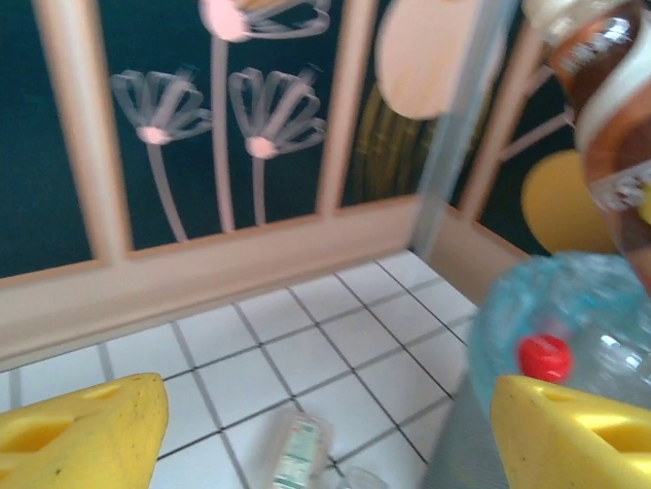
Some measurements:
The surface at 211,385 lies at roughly 535 mm from the camera.
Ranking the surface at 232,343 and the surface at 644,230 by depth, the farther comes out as the surface at 232,343.
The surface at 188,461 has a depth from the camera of 451 mm.
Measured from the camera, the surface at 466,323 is 704 mm away.
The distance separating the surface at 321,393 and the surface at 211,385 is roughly 147 mm.
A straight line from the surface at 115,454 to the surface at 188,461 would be 446 mm long.
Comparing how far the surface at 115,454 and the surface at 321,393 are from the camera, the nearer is the surface at 115,454.
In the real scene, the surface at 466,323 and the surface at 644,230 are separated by 575 mm, point to point.
